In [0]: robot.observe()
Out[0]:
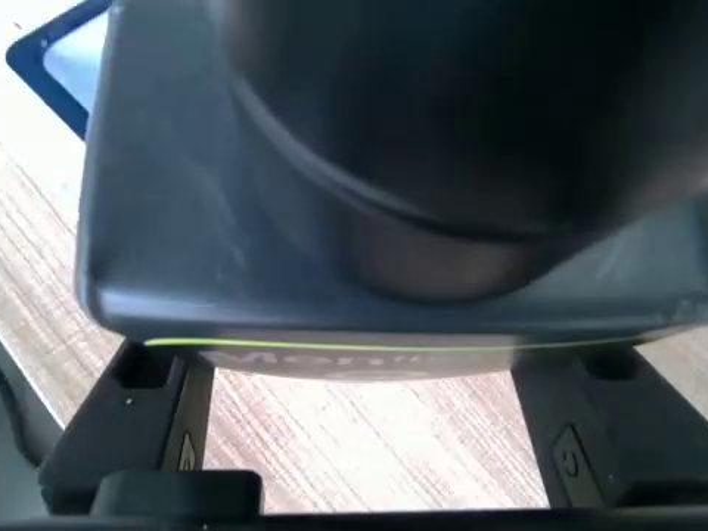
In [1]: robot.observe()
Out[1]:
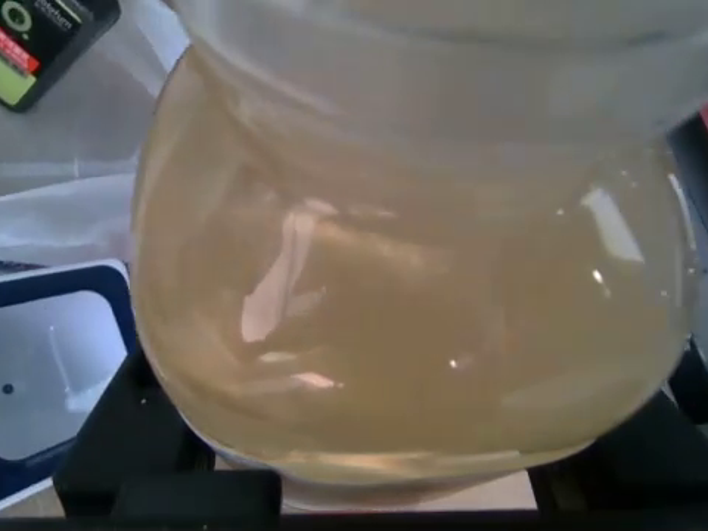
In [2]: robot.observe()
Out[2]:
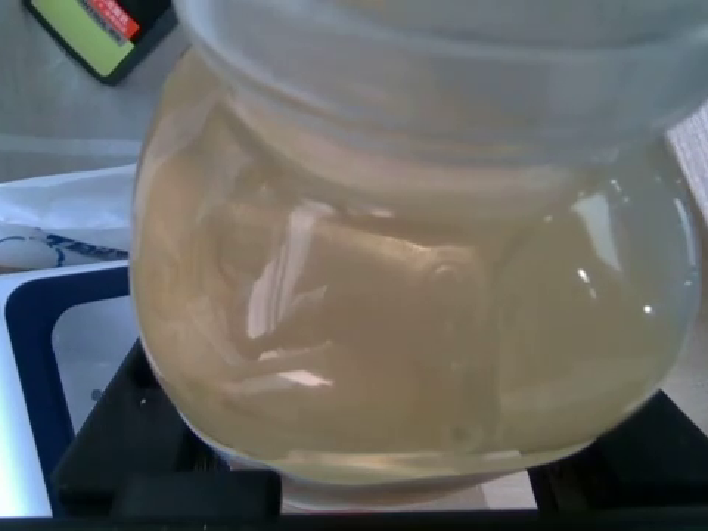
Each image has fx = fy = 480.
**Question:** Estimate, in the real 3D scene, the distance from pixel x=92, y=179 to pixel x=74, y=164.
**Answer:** Approximately 8.4cm.

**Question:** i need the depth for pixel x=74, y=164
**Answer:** Approximately 23.3cm.

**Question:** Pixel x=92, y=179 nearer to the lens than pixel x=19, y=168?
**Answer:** Yes.

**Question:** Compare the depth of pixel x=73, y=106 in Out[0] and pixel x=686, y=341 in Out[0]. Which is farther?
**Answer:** Pixel x=686, y=341 in Out[0].

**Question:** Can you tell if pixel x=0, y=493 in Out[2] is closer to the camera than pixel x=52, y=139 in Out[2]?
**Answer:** Yes.

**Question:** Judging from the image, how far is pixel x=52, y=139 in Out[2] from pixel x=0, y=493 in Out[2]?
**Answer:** Approximately 16.9cm.

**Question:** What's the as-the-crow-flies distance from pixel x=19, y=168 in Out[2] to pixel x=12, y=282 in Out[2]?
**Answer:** Approximately 9.5cm.

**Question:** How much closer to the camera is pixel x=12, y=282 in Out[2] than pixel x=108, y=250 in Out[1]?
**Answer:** 10.3cm.

